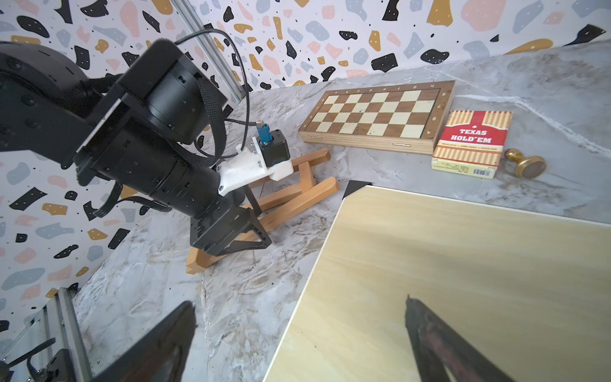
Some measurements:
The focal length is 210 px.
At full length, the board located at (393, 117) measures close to 0.239 m.
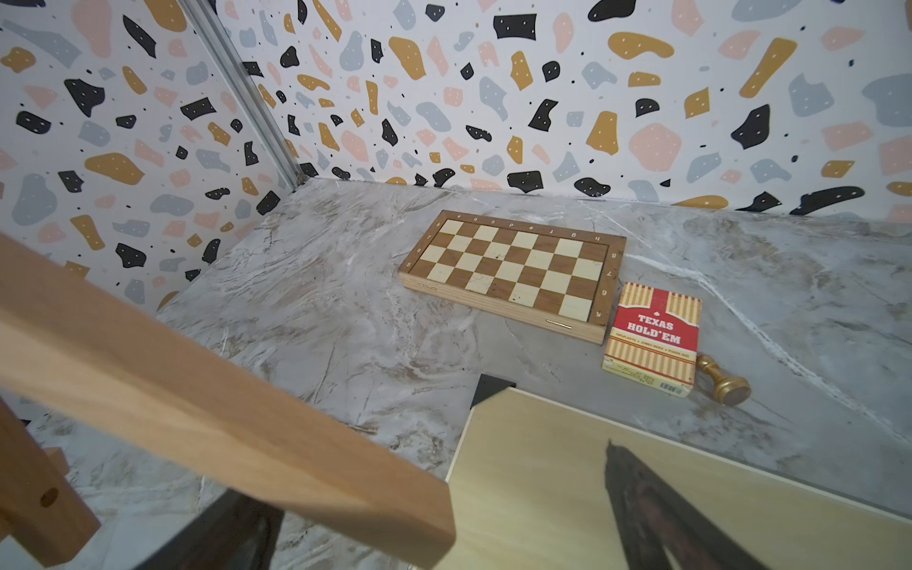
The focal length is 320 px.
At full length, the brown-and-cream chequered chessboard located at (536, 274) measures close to 0.236 m.
